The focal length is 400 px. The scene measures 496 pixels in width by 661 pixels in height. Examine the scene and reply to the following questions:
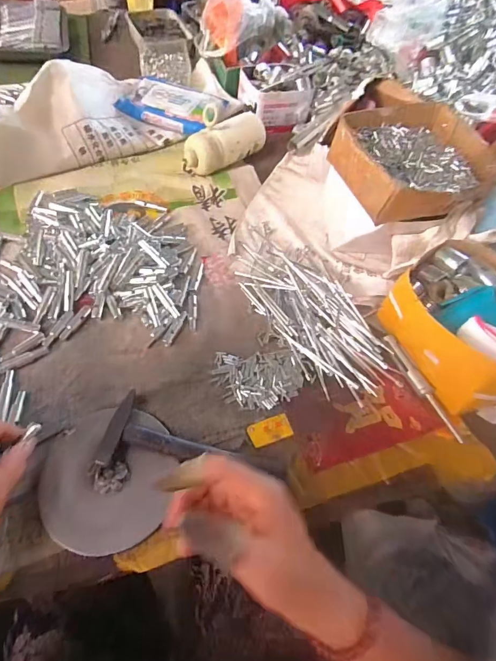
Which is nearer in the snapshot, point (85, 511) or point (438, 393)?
point (85, 511)

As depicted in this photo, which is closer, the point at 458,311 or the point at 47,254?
the point at 458,311

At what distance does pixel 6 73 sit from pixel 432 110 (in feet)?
2.734

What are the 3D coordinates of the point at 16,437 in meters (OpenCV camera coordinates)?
(-0.207, 0.093, 0.345)

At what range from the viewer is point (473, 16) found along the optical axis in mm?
722

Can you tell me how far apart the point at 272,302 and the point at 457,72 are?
57.3cm

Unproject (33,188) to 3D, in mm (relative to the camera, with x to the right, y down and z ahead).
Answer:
(-334, -221, 574)

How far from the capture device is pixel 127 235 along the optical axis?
1.696 ft

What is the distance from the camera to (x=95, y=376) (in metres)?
0.434

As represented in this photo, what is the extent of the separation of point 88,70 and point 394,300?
0.625 metres

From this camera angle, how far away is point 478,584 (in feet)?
2.622

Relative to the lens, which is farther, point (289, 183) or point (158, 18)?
point (158, 18)

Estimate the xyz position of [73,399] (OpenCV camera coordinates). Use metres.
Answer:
(-0.187, 0.071, 0.415)

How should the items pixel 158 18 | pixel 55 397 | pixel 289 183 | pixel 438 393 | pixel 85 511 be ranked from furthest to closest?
pixel 158 18 > pixel 289 183 > pixel 438 393 > pixel 55 397 > pixel 85 511

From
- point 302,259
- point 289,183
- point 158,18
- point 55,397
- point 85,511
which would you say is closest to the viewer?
point 85,511

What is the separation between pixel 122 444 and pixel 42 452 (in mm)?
78

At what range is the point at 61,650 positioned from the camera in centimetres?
43.4

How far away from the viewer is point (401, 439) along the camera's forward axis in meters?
0.437

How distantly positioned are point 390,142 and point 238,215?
238 millimetres

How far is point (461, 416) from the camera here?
46.5cm

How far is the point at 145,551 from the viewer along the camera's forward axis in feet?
1.158

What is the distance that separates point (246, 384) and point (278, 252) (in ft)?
0.699

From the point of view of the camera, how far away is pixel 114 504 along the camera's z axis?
365 millimetres
